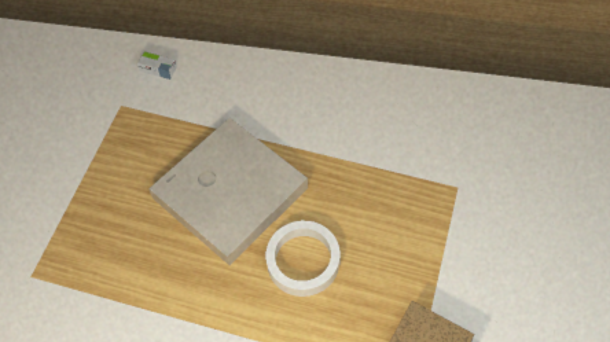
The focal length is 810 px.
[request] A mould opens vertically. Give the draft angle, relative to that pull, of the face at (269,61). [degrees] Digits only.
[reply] 90
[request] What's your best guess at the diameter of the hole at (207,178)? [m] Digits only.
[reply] 0.026
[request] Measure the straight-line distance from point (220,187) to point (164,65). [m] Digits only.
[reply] 0.247
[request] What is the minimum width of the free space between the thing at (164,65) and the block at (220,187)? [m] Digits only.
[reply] 0.139
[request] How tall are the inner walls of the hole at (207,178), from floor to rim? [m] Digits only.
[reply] 0.008
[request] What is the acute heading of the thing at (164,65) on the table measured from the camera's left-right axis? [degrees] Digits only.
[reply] 19
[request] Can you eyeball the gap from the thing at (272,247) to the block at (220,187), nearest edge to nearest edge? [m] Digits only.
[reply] 0.022
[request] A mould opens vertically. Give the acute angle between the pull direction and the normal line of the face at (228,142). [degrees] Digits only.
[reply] 0
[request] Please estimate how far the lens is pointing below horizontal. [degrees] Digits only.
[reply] 60
